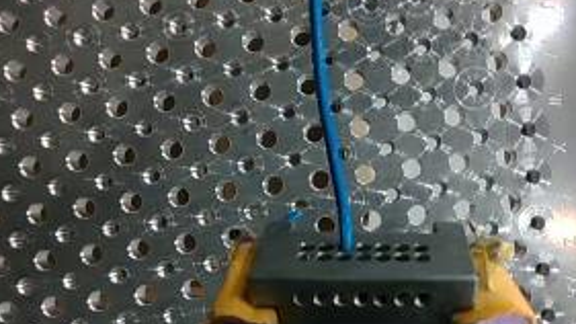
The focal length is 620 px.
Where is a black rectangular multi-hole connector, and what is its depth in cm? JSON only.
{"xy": [402, 281], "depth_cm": 11.7}
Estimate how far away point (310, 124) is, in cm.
27.1
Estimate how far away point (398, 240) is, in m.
0.128
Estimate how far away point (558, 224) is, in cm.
27.6
